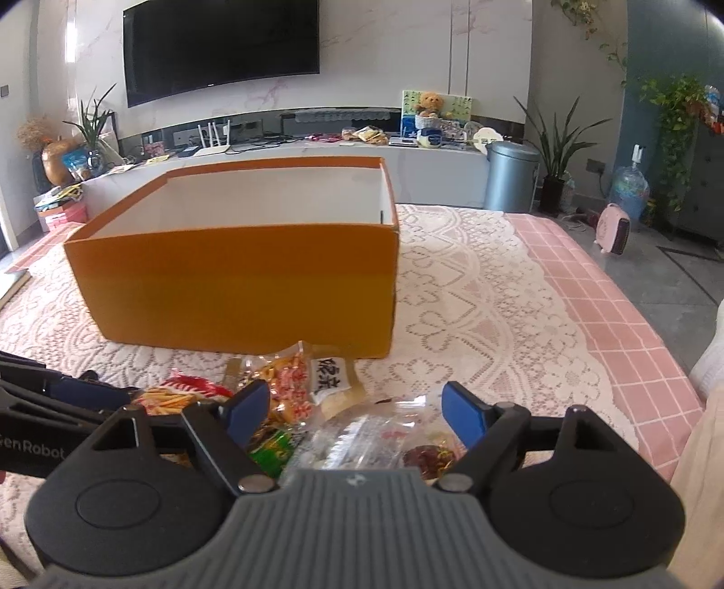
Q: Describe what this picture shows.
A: A black gripper with blue pads faces several packets and an open orange box on a lace-patterned tablecloth, with a wall-mounted TV and potted plants in the background.
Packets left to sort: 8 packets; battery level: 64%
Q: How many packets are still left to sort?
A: There are 8 packets left to sort.
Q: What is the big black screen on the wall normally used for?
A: It is normally used for watching shows and videos.
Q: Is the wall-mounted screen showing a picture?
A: No, the screen is dark.
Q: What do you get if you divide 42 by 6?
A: It makes 7.
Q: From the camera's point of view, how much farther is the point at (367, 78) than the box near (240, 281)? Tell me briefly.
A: About 1295 millimetres further away.
